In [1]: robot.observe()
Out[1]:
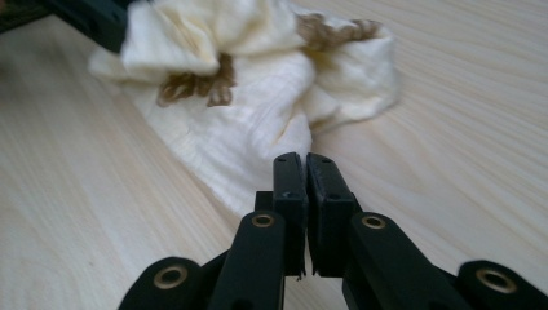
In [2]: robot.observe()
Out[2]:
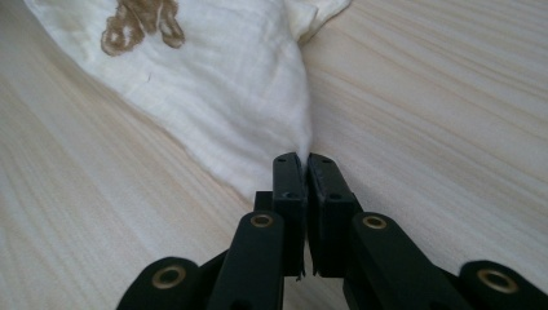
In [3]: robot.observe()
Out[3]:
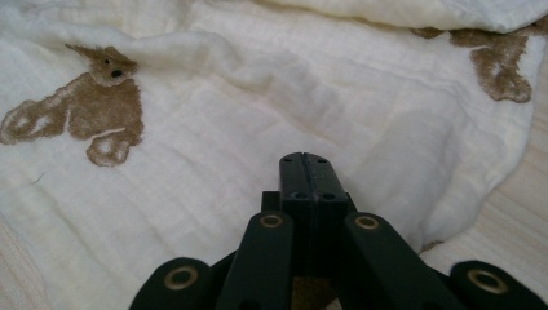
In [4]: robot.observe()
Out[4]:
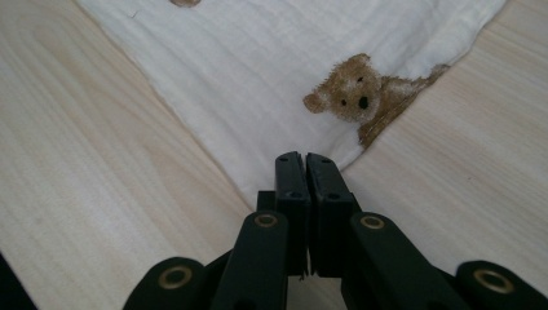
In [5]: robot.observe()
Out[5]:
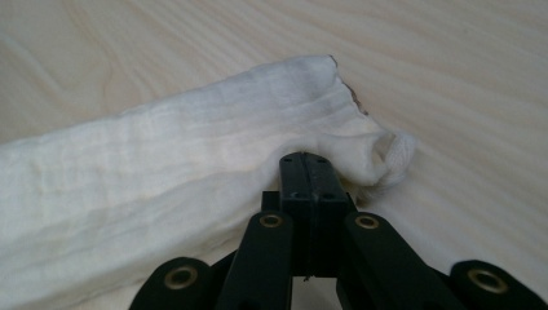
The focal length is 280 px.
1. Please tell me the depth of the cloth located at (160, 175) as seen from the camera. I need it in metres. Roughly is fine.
0.11 meters
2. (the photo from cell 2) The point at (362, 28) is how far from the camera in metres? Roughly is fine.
0.16 meters
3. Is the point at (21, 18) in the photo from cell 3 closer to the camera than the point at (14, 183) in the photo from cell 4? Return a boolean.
false
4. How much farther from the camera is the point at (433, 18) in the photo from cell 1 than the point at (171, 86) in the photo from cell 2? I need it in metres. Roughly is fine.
0.08 meters
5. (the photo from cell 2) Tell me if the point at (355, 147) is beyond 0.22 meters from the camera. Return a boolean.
false
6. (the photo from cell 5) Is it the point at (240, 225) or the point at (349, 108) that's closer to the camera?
the point at (240, 225)
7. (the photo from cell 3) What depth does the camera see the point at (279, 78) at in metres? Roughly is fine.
0.14 meters
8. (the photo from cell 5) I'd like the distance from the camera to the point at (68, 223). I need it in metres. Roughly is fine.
0.10 meters
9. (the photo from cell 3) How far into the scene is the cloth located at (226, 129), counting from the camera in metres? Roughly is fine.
0.13 meters
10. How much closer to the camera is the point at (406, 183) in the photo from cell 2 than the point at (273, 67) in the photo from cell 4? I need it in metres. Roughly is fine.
0.02 meters
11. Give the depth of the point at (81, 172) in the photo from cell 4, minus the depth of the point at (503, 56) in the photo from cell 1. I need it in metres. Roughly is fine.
-0.07 meters
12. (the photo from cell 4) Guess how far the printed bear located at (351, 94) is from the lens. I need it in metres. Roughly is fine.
0.13 meters
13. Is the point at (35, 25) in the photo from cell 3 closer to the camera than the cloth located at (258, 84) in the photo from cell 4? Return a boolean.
false
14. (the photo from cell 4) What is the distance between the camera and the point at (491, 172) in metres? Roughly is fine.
0.11 meters
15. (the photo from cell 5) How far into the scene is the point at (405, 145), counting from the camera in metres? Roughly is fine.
0.11 meters
